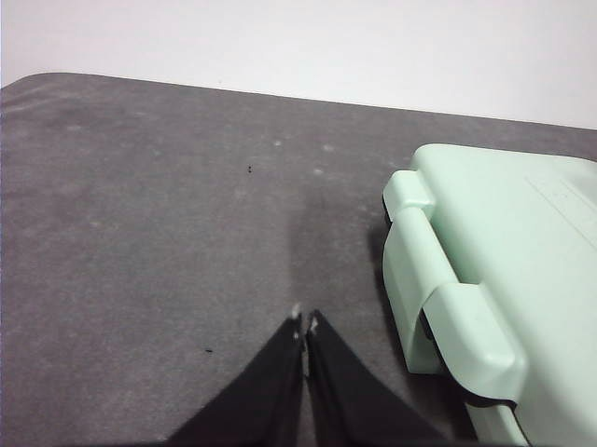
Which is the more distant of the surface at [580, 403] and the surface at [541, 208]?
surface at [541, 208]

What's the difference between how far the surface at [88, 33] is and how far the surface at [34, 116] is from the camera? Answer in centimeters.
11.6

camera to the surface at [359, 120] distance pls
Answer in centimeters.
63.3

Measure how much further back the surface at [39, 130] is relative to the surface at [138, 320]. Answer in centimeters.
20.7

